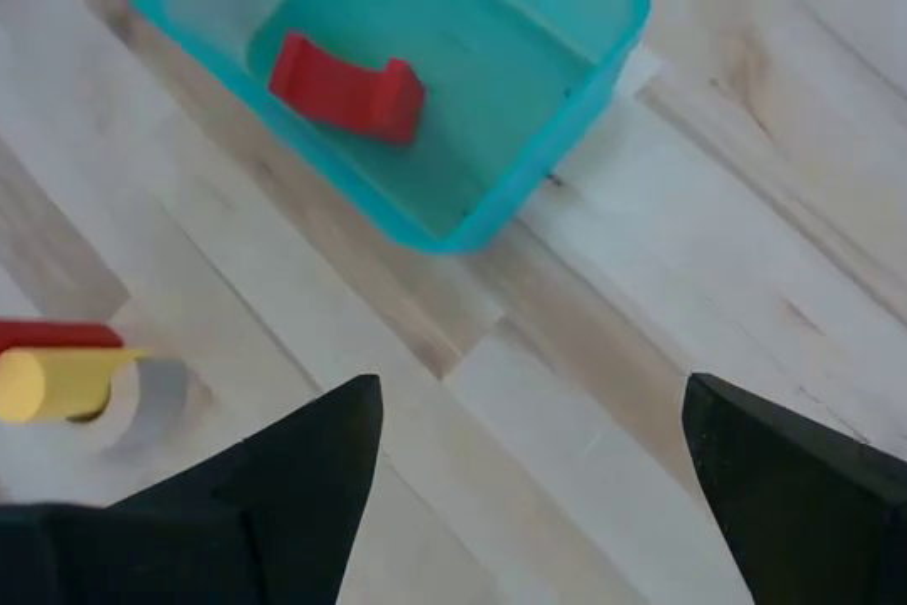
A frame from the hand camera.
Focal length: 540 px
With x counting up from the image's left edge, would assigning the yellow cylinder at pixel (46,384)'s x to the red block at pixel (351,98) by mistake give an x that is too large or too small?
too small
Sweeping the gripper from the image's left edge toward its right edge, which object does it meet first, the yellow cylinder at pixel (46,384) or the red block at pixel (351,98)?
the yellow cylinder
